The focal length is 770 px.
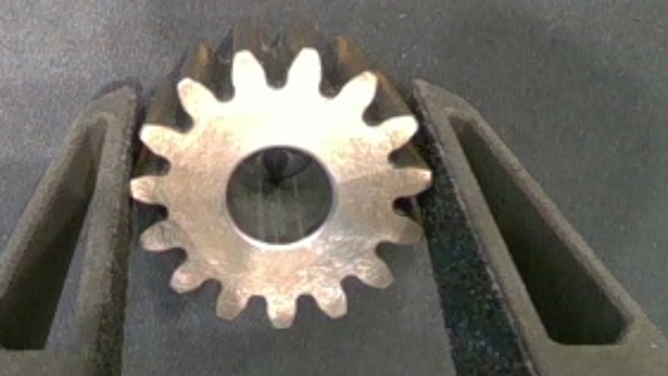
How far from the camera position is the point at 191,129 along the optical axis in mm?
105

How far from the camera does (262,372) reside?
152mm

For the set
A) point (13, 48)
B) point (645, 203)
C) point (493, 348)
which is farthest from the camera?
point (645, 203)

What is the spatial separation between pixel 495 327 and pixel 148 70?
7.1 centimetres

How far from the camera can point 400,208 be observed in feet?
0.377

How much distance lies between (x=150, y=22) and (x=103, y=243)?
5.2 cm

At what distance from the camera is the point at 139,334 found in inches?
5.77

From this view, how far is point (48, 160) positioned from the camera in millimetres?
132

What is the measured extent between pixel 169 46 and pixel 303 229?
0.039 m

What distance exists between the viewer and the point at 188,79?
104 mm

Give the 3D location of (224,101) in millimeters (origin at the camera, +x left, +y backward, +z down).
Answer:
(15, -105, -12)

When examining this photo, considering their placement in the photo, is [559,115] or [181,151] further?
[559,115]

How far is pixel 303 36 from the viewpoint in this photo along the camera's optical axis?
124mm

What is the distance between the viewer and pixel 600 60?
134mm

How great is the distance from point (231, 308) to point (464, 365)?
1.43 inches

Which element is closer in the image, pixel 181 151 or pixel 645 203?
pixel 181 151

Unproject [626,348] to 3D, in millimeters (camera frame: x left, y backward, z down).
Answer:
(-28, -82, 15)

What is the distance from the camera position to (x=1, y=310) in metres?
0.077

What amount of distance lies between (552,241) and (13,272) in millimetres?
62

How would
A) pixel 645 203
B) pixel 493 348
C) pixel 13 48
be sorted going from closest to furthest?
pixel 493 348 → pixel 13 48 → pixel 645 203

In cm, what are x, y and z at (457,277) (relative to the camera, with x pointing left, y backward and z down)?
(-1.4, -9.9, 1.1)

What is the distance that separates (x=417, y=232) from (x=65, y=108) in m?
0.063

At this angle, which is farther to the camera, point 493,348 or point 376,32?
point 376,32
